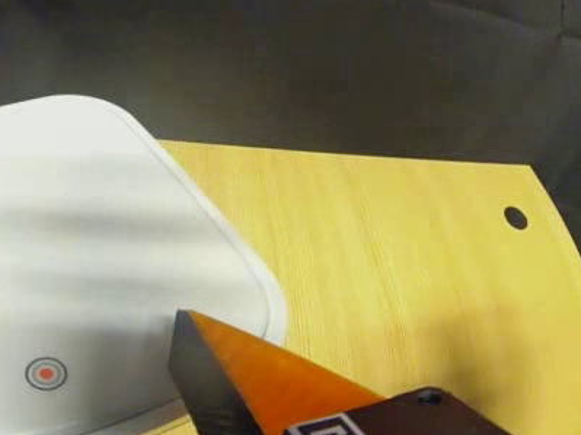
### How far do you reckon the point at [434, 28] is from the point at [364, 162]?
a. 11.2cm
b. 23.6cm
b. 23.6cm

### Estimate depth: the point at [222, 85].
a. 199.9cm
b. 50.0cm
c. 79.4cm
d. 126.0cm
b. 50.0cm

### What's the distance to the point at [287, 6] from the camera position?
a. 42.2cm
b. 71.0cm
a. 42.2cm

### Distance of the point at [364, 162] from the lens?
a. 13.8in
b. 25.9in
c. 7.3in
b. 25.9in

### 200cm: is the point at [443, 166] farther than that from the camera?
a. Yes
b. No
b. No

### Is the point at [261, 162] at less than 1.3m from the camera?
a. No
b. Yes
b. Yes

